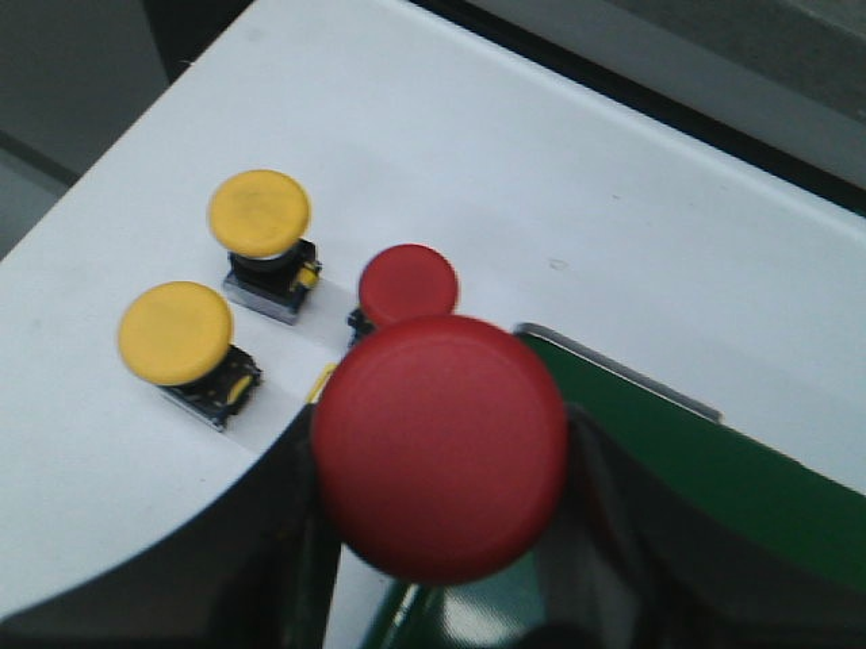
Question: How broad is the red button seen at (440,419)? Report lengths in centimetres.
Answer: 3.9 centimetres.

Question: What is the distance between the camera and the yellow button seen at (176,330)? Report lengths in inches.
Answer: 8.9 inches.

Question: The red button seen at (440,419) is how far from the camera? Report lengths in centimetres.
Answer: 10.1 centimetres.

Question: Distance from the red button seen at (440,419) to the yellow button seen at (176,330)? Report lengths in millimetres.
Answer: 154 millimetres.

